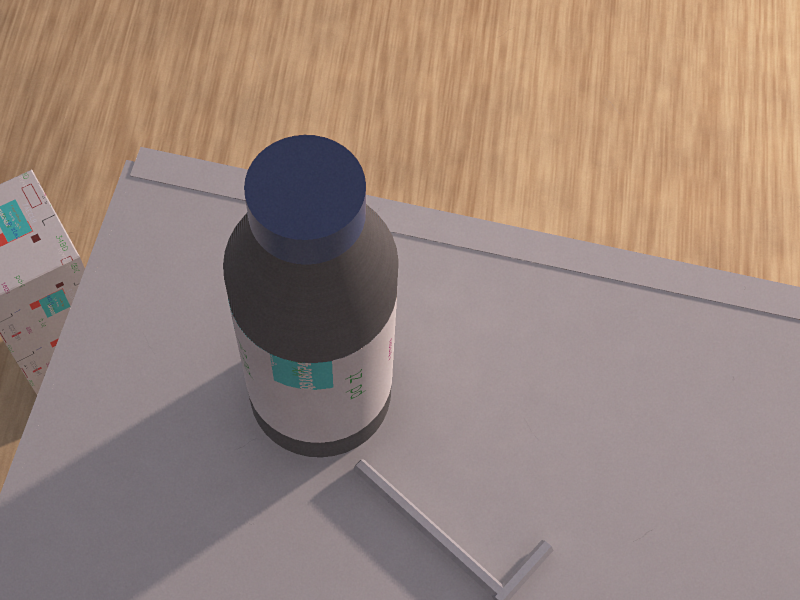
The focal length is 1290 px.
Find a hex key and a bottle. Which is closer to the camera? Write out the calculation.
Hex key: pixel (451, 545), depth ≈ 41.3 cm
Bottle: pixel (313, 298), depth ≈ 33.4 cm
Depths: 33.4 < 41.3
Closer: bottle
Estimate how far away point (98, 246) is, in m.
0.461
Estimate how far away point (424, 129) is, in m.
1.098
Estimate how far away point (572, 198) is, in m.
1.072
